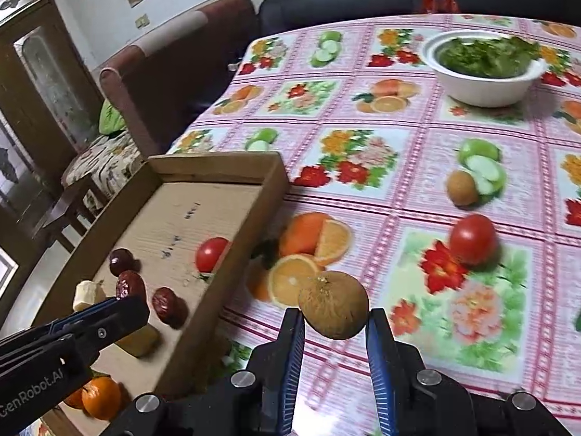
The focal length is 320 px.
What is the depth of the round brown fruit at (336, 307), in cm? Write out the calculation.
Physical size ≈ 2.6 cm
Endpoints: (319, 274), (352, 336)
Apparent size = √((352 − 319)² + (336 − 274)²) = 70 px
Depth = focal length × physical size ÷ apparent size = 320 × 2.6 ÷ 70 = 11.9 cm
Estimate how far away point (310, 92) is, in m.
0.420
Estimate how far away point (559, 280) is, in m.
0.173
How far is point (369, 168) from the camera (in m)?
0.288
